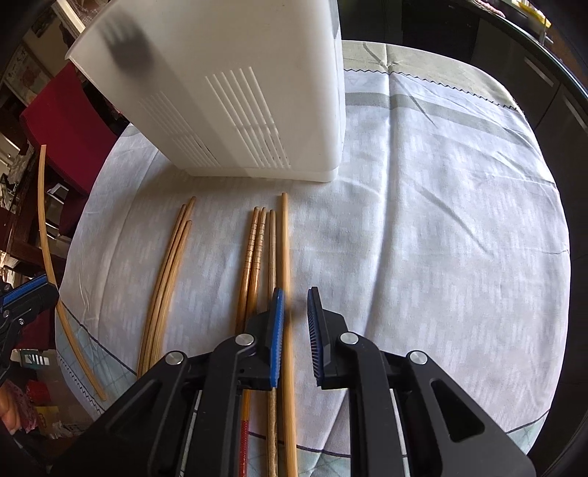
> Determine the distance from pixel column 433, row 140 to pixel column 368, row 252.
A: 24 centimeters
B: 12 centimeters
B
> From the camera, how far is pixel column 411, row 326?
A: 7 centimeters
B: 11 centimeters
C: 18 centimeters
B
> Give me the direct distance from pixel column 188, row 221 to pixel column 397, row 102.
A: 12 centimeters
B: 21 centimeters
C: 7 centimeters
B
